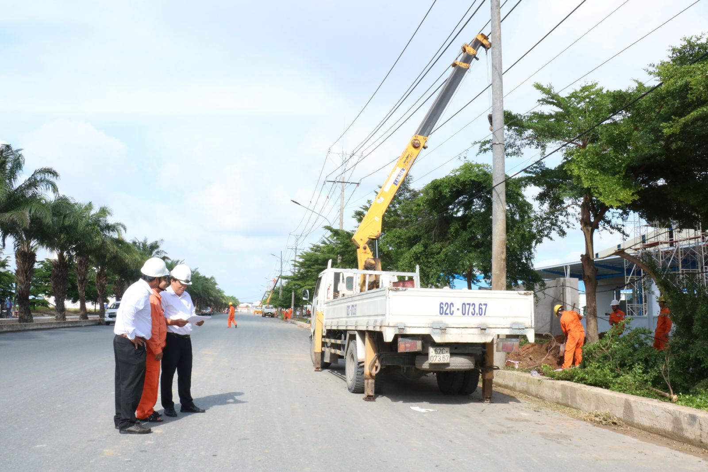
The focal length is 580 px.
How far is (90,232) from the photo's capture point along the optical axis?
32938mm

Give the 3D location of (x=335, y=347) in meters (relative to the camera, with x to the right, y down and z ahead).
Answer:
(-0.40, 2.37, 12.22)

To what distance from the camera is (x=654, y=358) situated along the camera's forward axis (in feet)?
29.3

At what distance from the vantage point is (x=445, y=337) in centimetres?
854

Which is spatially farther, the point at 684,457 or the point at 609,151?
the point at 609,151

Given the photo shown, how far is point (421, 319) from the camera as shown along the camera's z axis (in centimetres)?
853

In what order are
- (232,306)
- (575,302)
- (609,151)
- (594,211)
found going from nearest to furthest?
1. (609,151)
2. (594,211)
3. (575,302)
4. (232,306)

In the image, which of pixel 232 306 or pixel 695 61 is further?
pixel 232 306

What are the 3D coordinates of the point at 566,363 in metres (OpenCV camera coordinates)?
(3.81, 2.29, 10.35)

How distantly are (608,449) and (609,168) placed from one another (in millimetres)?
5552

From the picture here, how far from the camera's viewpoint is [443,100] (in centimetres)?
1541

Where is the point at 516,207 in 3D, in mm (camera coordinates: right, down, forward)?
(4601, -803, 16375)

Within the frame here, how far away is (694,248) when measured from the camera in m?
22.3

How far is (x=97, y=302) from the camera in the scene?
76.0m

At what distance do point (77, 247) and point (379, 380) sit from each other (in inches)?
1158

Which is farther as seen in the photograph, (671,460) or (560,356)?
(560,356)

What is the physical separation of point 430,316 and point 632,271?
18.6m

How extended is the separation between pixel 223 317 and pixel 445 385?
220 feet

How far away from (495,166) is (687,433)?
7095 millimetres

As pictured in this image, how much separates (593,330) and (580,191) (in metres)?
3.31

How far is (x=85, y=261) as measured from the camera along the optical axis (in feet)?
126

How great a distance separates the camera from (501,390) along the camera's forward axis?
428 inches

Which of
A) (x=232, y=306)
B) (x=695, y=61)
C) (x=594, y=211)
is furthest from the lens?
(x=232, y=306)
